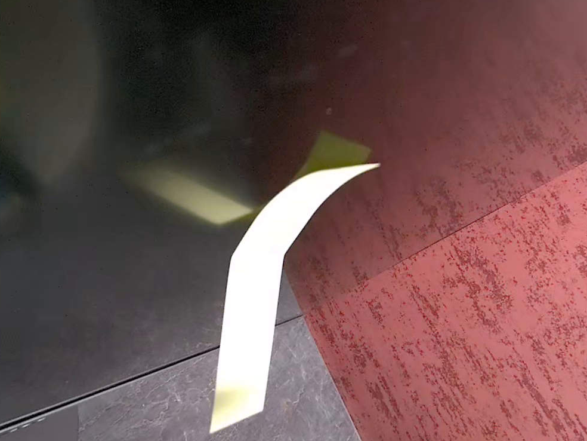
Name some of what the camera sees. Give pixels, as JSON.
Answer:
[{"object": "sticky note", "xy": [254, 304]}]

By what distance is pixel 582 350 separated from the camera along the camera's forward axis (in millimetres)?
584

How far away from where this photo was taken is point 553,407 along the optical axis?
0.602 m

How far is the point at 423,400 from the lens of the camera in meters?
0.701

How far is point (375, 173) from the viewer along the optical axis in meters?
0.102

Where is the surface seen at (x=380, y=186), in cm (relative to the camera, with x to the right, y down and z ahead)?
(2.3, -0.8, 11.4)

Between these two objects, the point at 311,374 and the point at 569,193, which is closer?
the point at 569,193

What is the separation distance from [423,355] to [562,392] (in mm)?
197

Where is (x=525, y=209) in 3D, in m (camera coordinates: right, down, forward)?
(0.339, -0.012, 0.623)

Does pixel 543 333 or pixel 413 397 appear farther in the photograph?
pixel 413 397

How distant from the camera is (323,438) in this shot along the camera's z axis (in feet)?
2.040

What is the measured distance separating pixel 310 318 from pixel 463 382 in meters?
0.300

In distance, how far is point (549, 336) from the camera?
1.986ft

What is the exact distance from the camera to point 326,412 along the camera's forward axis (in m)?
0.660

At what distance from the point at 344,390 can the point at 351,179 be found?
766mm

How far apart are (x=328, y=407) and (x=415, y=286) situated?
0.809 ft

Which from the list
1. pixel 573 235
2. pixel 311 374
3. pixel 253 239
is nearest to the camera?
pixel 253 239

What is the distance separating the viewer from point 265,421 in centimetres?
55.1
